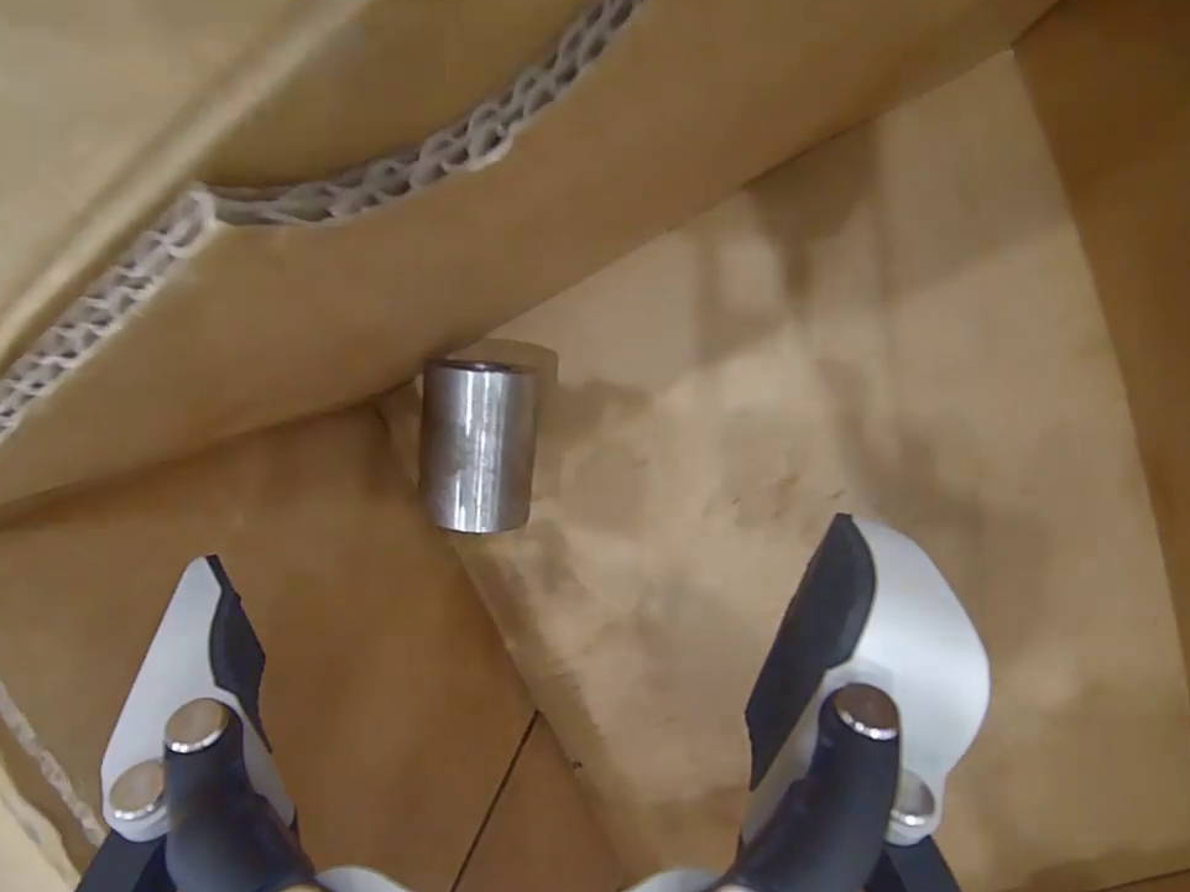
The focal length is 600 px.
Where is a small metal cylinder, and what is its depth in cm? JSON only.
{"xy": [480, 446], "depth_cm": 19.5}
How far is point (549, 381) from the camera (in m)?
0.21
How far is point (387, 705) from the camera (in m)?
0.18
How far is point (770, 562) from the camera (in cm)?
21.3
